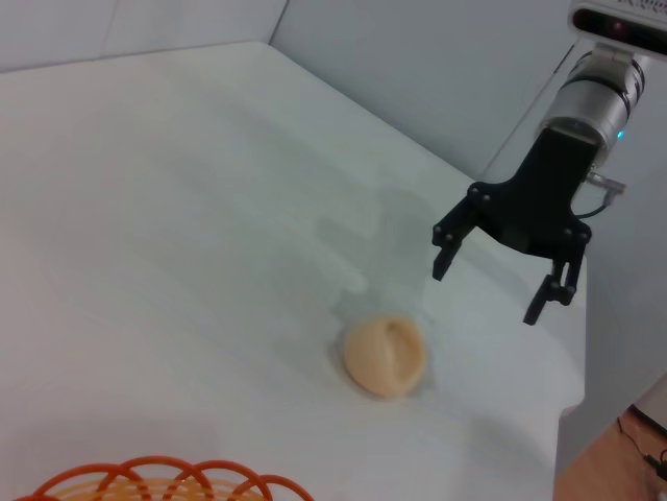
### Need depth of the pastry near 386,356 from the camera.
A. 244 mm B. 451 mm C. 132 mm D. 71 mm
B

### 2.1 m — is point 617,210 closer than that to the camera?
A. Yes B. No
A

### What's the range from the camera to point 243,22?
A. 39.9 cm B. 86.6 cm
B

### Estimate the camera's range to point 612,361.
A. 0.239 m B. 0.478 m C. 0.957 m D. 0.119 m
C

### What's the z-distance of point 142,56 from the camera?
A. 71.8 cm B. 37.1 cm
A

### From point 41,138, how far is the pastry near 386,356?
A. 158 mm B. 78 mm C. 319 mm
C

